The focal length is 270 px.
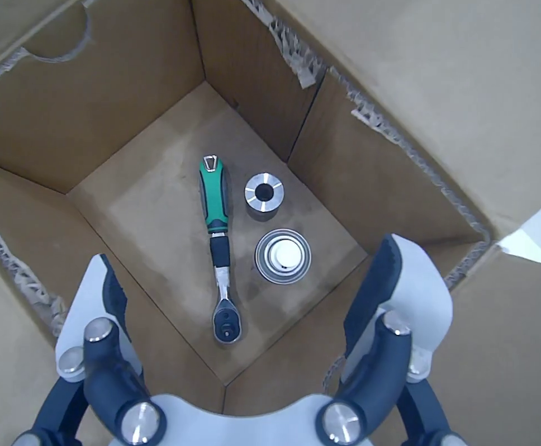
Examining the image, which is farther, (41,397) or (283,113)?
(283,113)

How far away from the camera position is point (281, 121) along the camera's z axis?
0.258 m

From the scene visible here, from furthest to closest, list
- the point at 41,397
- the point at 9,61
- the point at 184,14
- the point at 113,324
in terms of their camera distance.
the point at 184,14, the point at 9,61, the point at 41,397, the point at 113,324

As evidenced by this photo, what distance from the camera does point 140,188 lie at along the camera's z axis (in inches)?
11.95

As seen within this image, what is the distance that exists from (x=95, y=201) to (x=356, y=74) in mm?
294

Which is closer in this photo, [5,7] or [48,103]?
[5,7]

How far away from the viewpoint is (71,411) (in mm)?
70

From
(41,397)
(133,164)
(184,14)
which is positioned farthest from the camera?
(133,164)

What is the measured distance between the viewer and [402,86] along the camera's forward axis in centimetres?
16.0

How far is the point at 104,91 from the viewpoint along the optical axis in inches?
9.11

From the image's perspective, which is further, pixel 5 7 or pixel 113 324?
pixel 5 7

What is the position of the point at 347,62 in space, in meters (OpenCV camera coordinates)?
(0.045, -0.095, 0.163)

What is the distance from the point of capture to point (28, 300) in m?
0.141

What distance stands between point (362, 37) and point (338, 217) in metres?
0.184

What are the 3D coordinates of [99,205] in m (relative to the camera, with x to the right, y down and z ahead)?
(-0.199, -0.017, 0.296)

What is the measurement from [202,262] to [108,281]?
0.676 ft

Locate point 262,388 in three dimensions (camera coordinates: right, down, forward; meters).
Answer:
(-0.009, 0.142, 0.226)

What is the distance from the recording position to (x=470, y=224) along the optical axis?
0.160m

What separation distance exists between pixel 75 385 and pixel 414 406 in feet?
0.318

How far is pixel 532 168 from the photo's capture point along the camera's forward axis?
0.154 meters

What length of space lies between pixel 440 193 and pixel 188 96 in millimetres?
290

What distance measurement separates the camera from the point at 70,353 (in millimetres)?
73

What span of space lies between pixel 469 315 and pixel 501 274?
31mm
